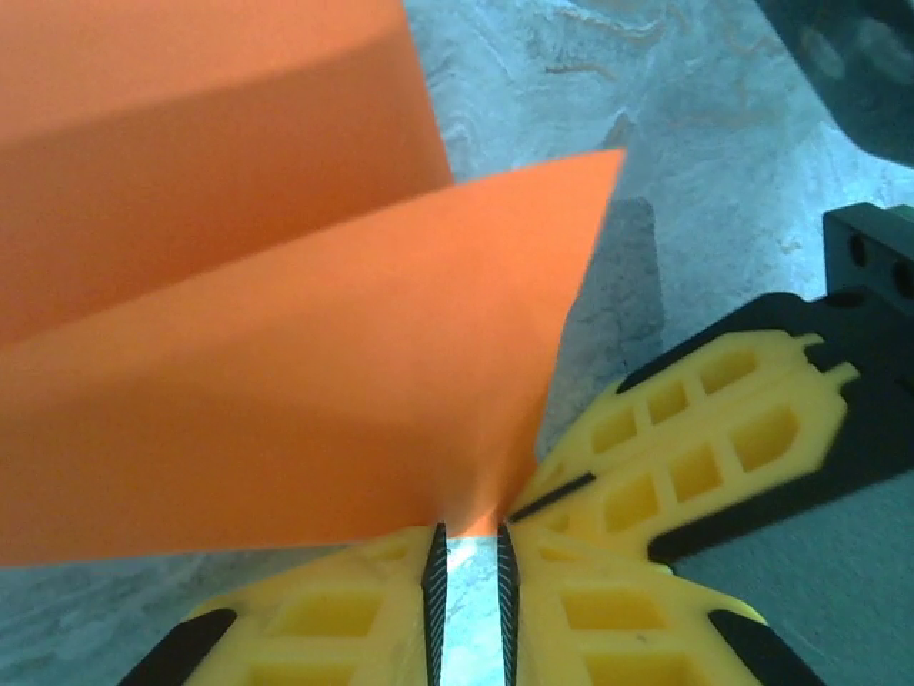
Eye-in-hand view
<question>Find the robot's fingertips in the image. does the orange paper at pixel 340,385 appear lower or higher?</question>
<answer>In the image, the orange paper at pixel 340,385 appears higher than the robot's fingertips.</answer>
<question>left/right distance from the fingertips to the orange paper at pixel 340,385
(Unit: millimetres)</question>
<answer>About 19 mm left, I think.</answer>
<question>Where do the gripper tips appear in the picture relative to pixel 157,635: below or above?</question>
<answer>In the picture, the gripper tips are above pixel 157,635.</answer>
